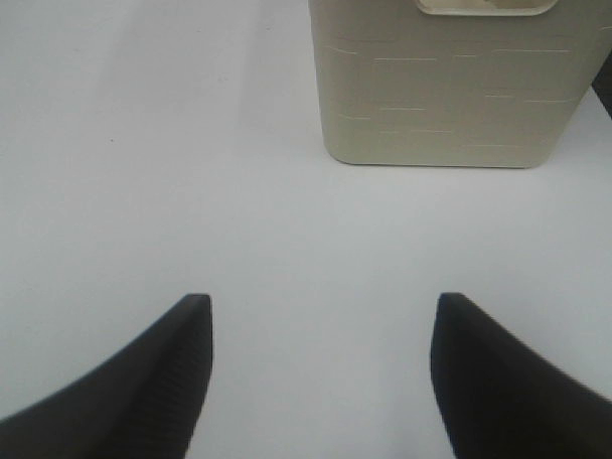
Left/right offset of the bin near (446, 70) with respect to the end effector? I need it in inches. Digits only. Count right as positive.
4.0
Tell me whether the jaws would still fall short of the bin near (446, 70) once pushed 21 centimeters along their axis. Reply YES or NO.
YES.
